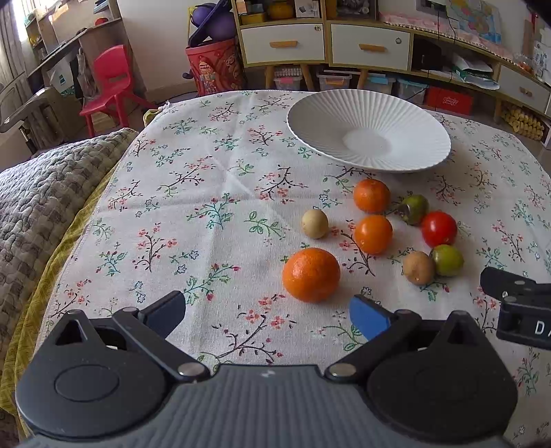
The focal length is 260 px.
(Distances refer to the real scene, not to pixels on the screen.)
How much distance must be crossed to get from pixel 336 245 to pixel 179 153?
0.856 feet

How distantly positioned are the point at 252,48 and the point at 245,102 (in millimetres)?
810

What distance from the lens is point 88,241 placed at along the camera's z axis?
0.854 feet

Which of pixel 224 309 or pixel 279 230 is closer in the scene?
pixel 224 309

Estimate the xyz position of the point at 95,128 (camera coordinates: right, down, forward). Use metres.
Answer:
(-1.134, -0.709, 1.302)

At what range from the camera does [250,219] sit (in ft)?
0.836

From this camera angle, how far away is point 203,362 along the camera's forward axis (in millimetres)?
170

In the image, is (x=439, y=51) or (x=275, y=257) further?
(x=439, y=51)

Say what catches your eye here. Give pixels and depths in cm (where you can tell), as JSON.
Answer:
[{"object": "red bin", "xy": [215, 67], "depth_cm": 103.4}, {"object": "white ribbed plate", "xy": [368, 141], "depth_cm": 31.0}, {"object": "grey quilted blanket", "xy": [37, 193]}, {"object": "red chair", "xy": [106, 79], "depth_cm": 105.6}, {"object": "red tomato", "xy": [438, 228], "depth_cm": 19.0}, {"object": "floral tablecloth", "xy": [214, 207], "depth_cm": 26.9}]

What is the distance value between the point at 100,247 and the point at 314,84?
123.3 centimetres

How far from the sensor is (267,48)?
933mm

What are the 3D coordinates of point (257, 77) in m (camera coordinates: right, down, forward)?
(-0.055, -0.857, 1.199)

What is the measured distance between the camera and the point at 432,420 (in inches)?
1.37

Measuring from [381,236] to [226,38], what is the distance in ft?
4.058

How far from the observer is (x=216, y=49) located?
0.963m

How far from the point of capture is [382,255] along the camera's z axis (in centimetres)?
21.2

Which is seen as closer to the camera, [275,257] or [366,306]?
[366,306]

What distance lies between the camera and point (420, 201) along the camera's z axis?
0.212 meters
